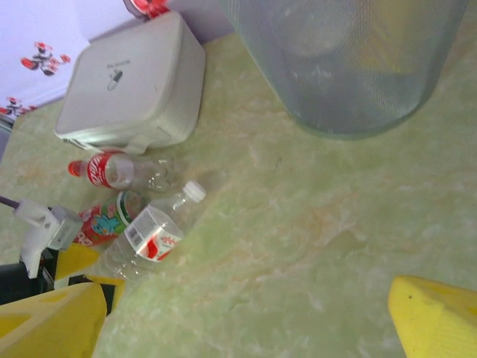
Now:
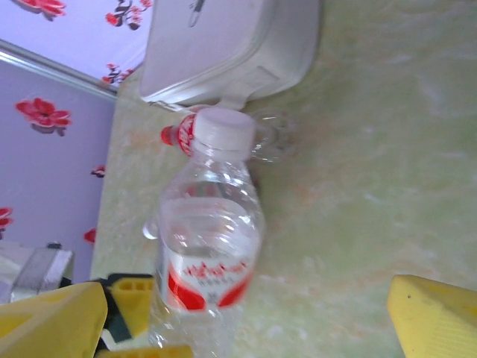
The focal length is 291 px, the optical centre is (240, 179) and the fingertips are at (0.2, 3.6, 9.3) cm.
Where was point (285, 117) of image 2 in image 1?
[172, 162]
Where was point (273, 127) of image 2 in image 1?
[164, 168]
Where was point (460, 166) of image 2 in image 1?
[265, 195]
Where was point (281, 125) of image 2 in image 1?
[169, 167]
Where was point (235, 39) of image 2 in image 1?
[144, 107]
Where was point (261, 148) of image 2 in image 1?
[154, 181]
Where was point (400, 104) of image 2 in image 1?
[240, 160]
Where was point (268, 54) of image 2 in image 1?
[165, 120]
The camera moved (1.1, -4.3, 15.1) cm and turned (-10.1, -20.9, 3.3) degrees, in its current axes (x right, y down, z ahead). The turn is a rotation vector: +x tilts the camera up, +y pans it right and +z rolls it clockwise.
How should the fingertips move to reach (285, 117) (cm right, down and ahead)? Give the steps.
In image 1: (172, 162)
Lens distortion: small
Corrected for the turn = (172, 162) rotated by (10.1, 20.9, -3.3) degrees = (277, 111)
Parallax in x = 277 - 285 = -8 px, too small to triangulate
Depth ≈ 31.1 cm
Right of the camera = (x - centre x) · depth / focal length = (285 - 240) · 31.1 / 291 = 4.8 cm
Down from the camera = (y - centre y) · depth / focal length = (117 - 179) · 31.1 / 291 = -6.6 cm
Offset = (right, down, depth) - fingertips = (4.8, -6.6, 31.1) - (0.2, 3.6, 9.3) = (4.6, -10.2, 21.8) cm
Between the fingers? no
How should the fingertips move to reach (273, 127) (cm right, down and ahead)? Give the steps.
In image 1: (164, 168)
Lens distortion: small
Corrected for the turn = (164, 168) rotated by (10.1, 20.9, -3.3) degrees = (270, 118)
Parallax in y = 118 - 127 = -9 px, too small to triangulate
Depth ≈ 29.4 cm
Right of the camera = (x - centre x) · depth / focal length = (273 - 240) · 29.4 / 291 = 3.3 cm
Down from the camera = (y - centre y) · depth / focal length = (127 - 179) · 29.4 / 291 = -5.3 cm
Offset = (right, down, depth) - fingertips = (3.3, -5.3, 29.4) - (0.2, 3.6, 9.3) = (3.1, -8.9, 20.1) cm
Between the fingers? no
